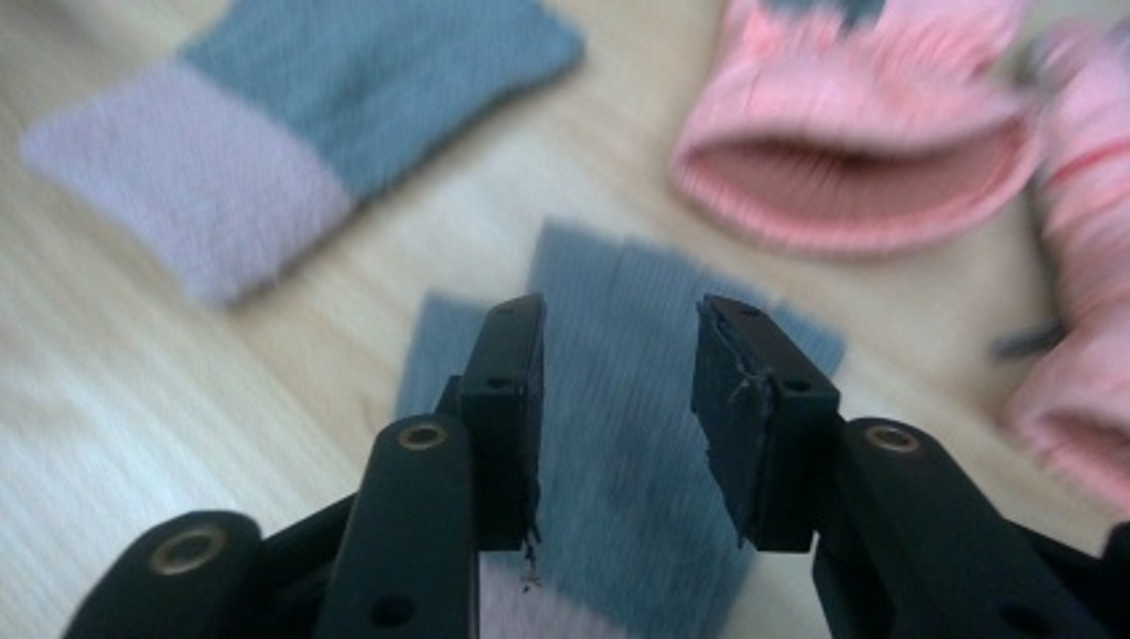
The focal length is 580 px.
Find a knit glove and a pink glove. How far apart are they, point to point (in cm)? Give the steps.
Knit glove: pixel (230, 153), depth ≈ 16.9 cm
Pink glove: pixel (856, 145), depth ≈ 15.2 cm
Offset across the image ≈ 17.5 cm
Depth offset = 16.9 − 15.2 = 1.7 cm
Straight-line distance = √(offset across the image² + depth offset²) = √(17.5² + 1.7²) = 17.6 cm
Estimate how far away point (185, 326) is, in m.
0.17
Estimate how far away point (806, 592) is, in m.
0.15
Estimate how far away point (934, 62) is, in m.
0.17
